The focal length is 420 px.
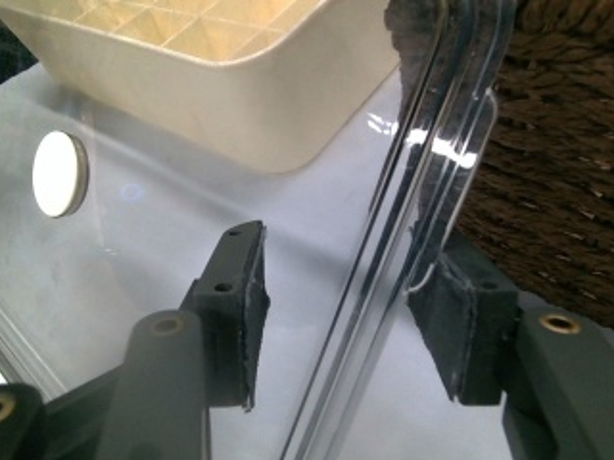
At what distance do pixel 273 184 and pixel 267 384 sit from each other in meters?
0.107

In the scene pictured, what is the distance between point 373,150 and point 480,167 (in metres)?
0.098

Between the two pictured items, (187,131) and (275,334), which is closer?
(275,334)

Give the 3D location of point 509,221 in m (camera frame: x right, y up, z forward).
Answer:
(0.069, 0.003, 0.142)

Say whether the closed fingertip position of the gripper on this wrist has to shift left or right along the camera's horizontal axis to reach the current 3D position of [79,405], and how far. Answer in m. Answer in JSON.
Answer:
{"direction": "left", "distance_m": 0.040}

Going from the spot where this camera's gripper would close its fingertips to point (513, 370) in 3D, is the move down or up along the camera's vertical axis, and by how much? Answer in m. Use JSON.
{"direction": "down", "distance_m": 0.018}

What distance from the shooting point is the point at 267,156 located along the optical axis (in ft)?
0.723

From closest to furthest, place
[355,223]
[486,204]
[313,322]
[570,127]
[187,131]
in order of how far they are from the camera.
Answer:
1. [570,127]
2. [486,204]
3. [313,322]
4. [355,223]
5. [187,131]

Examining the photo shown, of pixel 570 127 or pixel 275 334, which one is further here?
pixel 275 334

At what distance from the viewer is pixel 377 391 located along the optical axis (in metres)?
0.153

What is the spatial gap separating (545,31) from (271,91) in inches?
4.79

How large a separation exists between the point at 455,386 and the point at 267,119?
0.153 meters

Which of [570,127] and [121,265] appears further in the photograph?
[121,265]

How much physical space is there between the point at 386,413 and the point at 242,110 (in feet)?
0.465

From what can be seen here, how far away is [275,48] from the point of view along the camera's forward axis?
17.1 centimetres

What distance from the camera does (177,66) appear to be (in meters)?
0.190

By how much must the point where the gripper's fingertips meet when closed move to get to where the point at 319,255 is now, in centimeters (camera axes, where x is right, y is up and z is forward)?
(-0.2, -0.6, 8.2)

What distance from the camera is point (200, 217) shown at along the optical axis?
0.226 meters

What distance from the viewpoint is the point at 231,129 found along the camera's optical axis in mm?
214

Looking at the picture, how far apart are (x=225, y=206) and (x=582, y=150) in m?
0.167

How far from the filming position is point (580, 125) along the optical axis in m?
0.099

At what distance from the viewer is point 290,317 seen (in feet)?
0.587

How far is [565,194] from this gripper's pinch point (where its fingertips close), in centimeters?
6.9

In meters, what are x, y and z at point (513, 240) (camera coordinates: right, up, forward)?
(0.072, -0.004, 0.146)

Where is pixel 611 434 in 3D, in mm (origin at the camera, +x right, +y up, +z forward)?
(35, -24, 48)

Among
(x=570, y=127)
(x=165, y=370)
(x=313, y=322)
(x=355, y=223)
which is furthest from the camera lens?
(x=355, y=223)

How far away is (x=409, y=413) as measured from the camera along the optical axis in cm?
14.7
